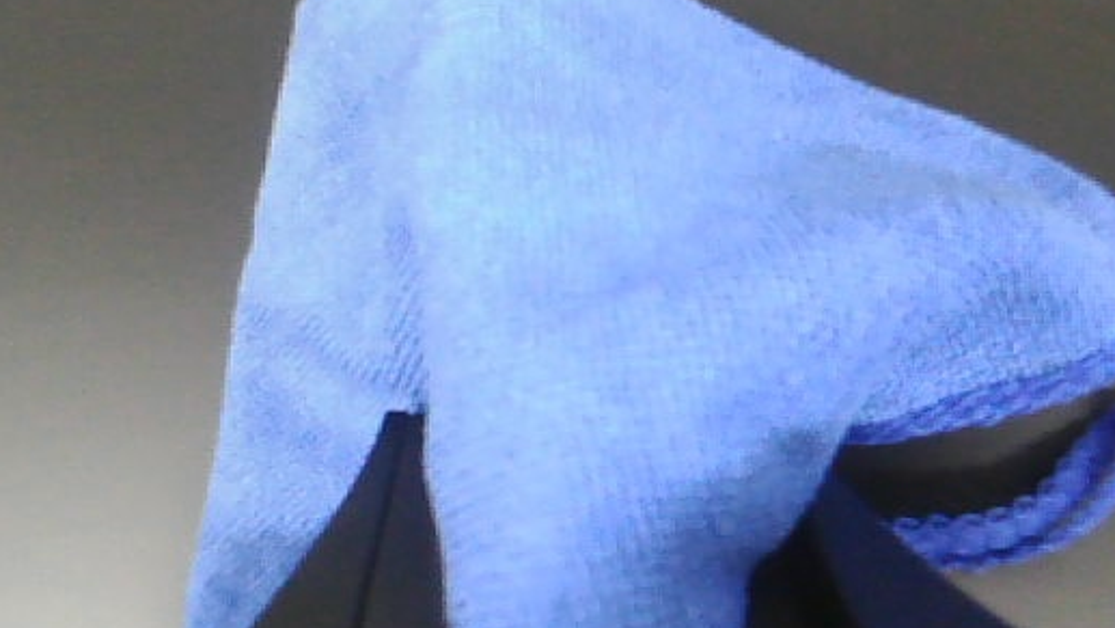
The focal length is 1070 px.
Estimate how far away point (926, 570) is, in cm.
8.5
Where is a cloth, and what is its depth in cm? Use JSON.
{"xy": [626, 374], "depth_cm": 10.4}
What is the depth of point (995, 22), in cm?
14.0
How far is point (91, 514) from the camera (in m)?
0.13
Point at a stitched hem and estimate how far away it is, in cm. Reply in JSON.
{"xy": [1057, 480], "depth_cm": 12.6}
